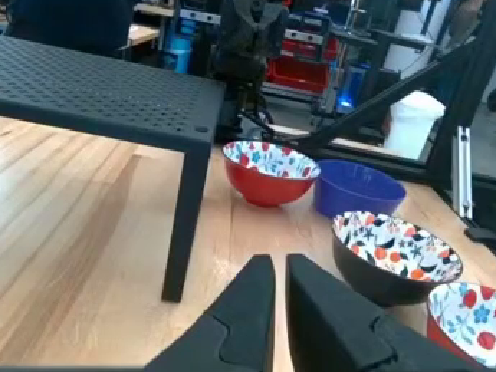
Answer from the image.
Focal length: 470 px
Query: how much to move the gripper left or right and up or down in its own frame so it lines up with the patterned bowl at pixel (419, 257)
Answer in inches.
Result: right by 6.2; down by 5.8
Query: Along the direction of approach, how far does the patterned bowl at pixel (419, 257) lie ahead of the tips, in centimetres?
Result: 29.8
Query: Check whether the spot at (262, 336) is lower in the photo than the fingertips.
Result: yes
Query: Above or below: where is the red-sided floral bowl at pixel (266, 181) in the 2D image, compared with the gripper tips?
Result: above
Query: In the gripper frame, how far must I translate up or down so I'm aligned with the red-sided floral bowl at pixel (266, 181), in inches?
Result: down by 4.2
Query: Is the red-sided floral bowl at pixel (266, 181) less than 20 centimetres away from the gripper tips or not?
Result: no
